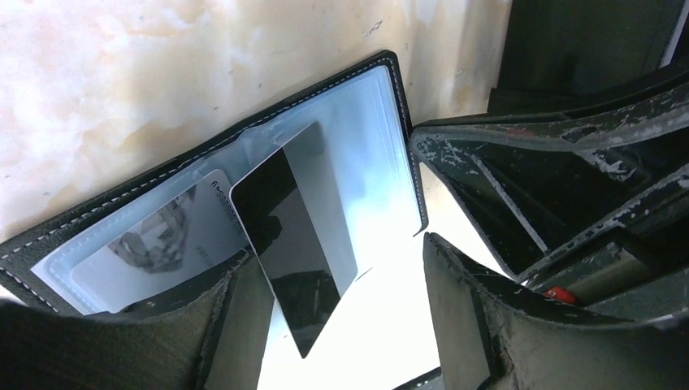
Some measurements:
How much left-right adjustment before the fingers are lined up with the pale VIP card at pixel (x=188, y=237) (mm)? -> About 60 millimeters to the left.
